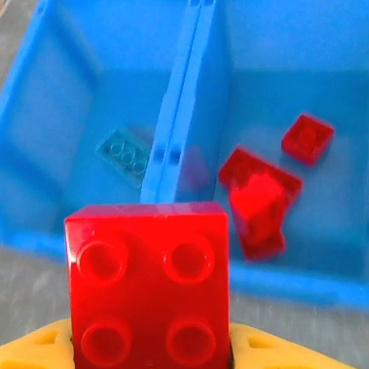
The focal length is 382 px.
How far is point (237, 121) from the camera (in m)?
0.366
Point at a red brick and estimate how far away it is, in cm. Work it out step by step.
Location: (148, 301)
Opposite edges: (71, 323), (229, 318)
Size in pixels = √((229 − 71)² + (323 − 318)²) = 158 px
Actual size ≈ 3.1 cm
Distance from the camera = focal length × actual size ÷ size in pixels = 382 × 3.1 ÷ 158 = 7.5 cm
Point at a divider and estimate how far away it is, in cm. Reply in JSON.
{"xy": [185, 97], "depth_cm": 25.8}
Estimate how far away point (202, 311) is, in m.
0.073
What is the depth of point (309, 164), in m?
0.325
